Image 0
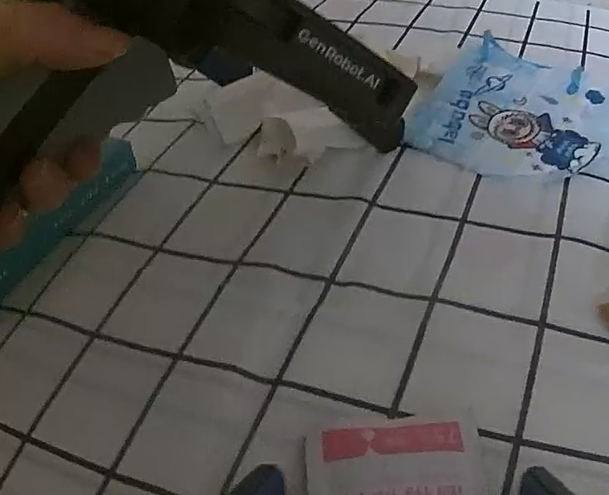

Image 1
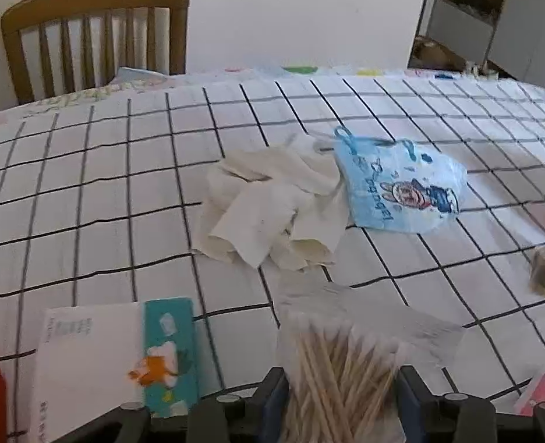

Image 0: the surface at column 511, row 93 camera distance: 28.6 centimetres.
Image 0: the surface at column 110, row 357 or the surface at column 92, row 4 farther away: The surface at column 110, row 357.
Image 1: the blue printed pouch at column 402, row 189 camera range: 31.3 centimetres.
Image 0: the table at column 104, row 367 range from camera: 20.4 centimetres.
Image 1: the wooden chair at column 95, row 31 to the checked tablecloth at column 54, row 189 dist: 77.2 centimetres.
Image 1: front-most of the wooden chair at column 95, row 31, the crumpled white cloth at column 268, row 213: The crumpled white cloth.
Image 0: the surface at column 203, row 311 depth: 21.7 centimetres.
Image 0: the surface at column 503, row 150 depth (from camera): 26.3 centimetres.
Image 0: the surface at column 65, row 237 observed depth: 26.2 centimetres.
